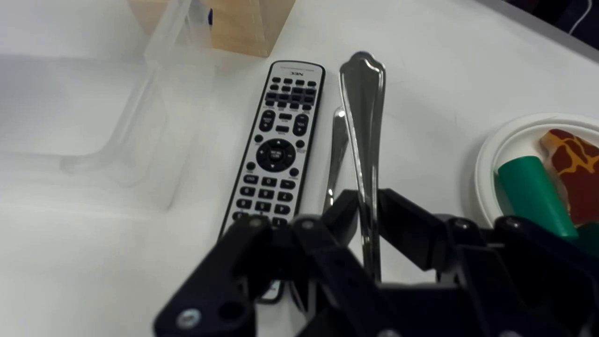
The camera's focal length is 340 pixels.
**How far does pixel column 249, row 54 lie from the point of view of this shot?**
336 mm.

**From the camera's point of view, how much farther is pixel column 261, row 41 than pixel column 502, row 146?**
47 mm.

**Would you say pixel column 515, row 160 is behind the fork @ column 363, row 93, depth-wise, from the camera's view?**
Yep.

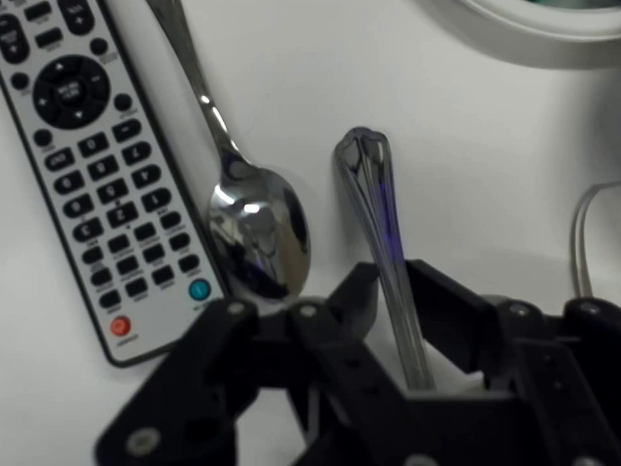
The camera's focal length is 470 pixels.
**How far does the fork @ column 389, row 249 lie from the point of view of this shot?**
163 mm.

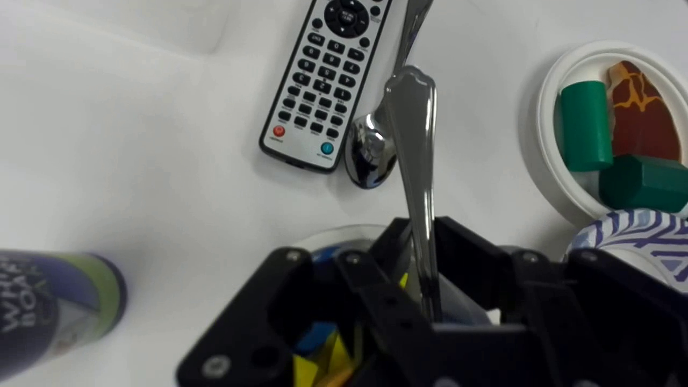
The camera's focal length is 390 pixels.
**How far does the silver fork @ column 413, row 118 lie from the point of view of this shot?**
156 mm.

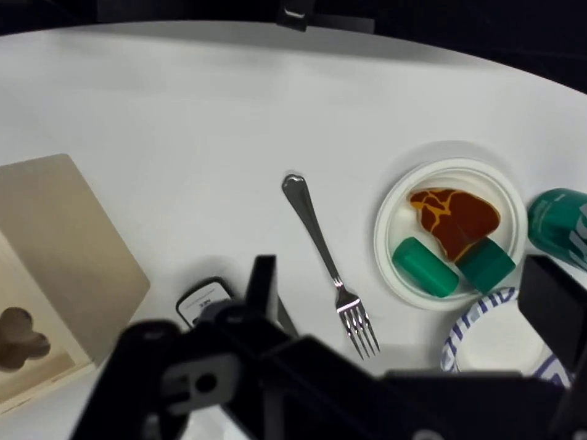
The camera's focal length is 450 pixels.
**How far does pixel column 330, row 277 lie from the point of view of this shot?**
443 mm.

